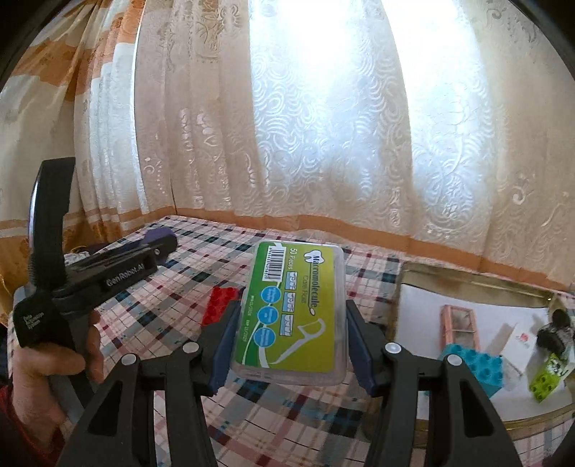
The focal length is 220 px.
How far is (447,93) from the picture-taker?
0.643 ft

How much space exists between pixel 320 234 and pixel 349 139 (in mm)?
185

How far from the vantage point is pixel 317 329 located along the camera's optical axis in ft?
0.31

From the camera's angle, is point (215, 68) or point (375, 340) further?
point (215, 68)

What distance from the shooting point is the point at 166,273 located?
319 mm

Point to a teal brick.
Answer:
(478, 366)

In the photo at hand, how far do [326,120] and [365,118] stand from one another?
0.281ft

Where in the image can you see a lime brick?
[546,375]

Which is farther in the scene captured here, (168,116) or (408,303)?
(168,116)

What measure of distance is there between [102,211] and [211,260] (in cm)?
91.1

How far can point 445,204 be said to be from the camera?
0.922ft

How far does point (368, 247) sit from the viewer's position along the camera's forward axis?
0.37 metres

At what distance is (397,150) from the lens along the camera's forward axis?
0.899 ft

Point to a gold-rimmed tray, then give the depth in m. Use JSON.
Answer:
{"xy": [467, 283], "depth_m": 0.214}

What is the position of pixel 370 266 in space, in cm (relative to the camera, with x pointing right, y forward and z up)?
(12.6, 33.0, -2.9)

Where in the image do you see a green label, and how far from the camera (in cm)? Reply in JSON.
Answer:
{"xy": [295, 308], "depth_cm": 10.0}

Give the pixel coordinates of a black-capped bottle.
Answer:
(555,334)

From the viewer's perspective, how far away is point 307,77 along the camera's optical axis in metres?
0.31

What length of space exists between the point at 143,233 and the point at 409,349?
597 mm

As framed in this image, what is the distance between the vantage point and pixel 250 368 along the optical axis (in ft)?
0.28

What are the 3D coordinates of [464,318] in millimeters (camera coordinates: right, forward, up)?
(191, 177, -78)

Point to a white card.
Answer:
(512,340)

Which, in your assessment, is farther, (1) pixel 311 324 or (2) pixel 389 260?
(2) pixel 389 260
